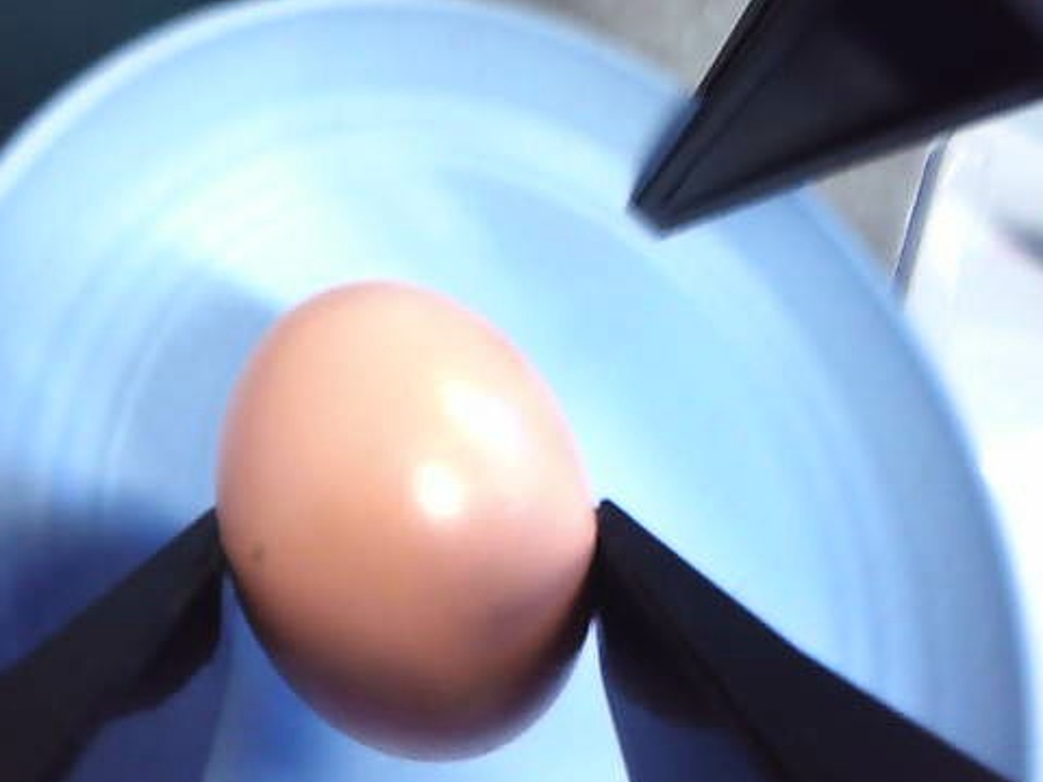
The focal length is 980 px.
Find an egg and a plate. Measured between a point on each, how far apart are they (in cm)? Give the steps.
Egg: pixel (407, 500), depth ≈ 10.9 cm
Plate: pixel (285, 146), depth ≈ 20.7 cm
Offset in the image plane ≈ 6.0 cm
Depth offset = 20.7 - 10.9 = 9.8 cm
Total distance = √(offset in the image plane² + depth offset²) = √(6.0² + 9.8²) = 11.5 cm
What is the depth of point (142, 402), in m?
0.187
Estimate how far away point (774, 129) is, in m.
0.210
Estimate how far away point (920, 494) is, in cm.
21.2
